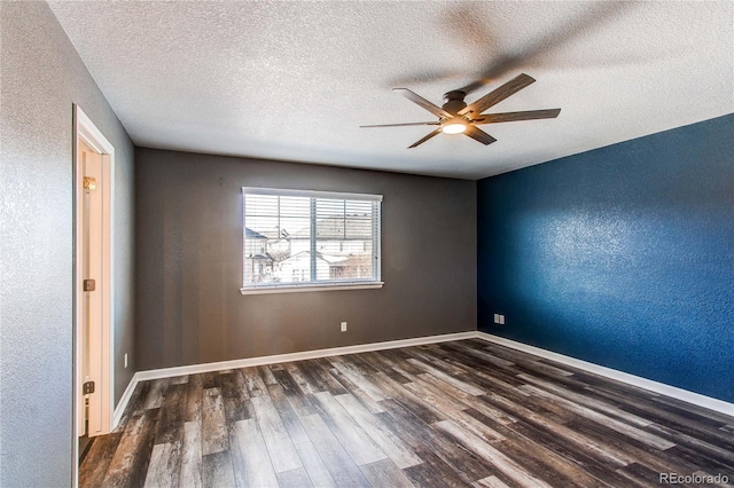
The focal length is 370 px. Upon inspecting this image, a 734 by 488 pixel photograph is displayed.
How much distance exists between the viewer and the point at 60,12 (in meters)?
1.67

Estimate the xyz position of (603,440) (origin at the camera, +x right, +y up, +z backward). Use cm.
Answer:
(169, -140, -261)

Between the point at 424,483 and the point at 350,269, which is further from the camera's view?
the point at 350,269

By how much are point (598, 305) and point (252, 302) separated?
3932 millimetres

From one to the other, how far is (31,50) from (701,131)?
4625 millimetres

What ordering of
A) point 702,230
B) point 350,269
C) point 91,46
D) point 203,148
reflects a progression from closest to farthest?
point 91,46 → point 702,230 → point 203,148 → point 350,269

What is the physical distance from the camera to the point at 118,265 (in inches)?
120

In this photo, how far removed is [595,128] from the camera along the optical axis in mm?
3381

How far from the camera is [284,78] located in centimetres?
235

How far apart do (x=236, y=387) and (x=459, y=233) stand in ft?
12.4

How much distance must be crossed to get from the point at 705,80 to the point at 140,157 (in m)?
4.91

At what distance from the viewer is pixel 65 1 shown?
5.26 feet

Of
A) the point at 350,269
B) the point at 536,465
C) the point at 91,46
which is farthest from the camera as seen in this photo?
the point at 350,269

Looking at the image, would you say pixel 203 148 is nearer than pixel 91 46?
No

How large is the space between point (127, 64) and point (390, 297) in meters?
3.90

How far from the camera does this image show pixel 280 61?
2143mm

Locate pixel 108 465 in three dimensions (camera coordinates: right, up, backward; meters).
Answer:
(-1.64, -1.41, -2.31)

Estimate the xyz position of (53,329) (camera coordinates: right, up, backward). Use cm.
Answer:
(-143, -39, -166)

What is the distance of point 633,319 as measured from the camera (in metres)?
3.72

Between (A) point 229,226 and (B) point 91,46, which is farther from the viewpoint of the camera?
(A) point 229,226

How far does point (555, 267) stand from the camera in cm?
454

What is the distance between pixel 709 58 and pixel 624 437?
254 centimetres

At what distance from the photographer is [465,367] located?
4.23 m
